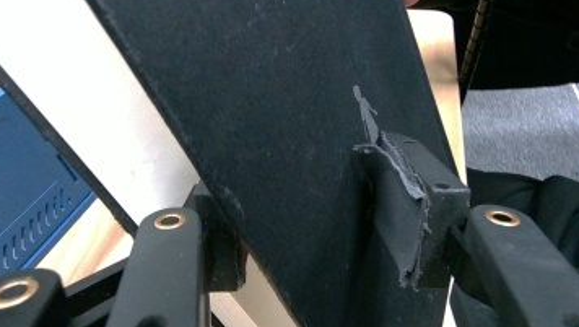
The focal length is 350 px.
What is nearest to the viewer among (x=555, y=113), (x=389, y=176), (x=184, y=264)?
(x=184, y=264)

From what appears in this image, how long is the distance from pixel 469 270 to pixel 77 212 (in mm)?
254

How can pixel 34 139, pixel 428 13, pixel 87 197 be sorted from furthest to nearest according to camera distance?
pixel 428 13 → pixel 87 197 → pixel 34 139

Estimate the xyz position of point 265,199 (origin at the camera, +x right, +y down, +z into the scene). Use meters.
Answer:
(-0.005, 0.008, 0.082)

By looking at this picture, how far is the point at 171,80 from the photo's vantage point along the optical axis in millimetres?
68

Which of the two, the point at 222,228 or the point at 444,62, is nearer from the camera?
the point at 222,228

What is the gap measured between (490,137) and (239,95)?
52.76 inches

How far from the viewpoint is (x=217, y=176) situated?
0.068 m

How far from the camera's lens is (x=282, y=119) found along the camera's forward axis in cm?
9.0

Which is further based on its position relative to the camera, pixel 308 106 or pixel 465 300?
pixel 308 106

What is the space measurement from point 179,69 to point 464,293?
7.1 centimetres

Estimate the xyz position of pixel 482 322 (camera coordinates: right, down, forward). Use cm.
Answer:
(3.5, 2.9, 6.2)

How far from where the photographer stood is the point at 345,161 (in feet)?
0.319

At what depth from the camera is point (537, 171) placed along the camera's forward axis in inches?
42.88

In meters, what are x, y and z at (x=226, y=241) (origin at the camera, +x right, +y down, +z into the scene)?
(-0.014, 0.018, 0.080)

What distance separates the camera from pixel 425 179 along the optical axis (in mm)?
75

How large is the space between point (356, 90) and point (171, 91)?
0.233 ft

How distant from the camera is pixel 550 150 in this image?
115.4cm

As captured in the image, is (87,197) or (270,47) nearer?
(270,47)

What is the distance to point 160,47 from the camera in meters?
0.067

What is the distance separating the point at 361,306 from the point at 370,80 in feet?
0.257

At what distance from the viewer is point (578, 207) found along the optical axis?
322mm

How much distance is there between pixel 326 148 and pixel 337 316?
0.140ft
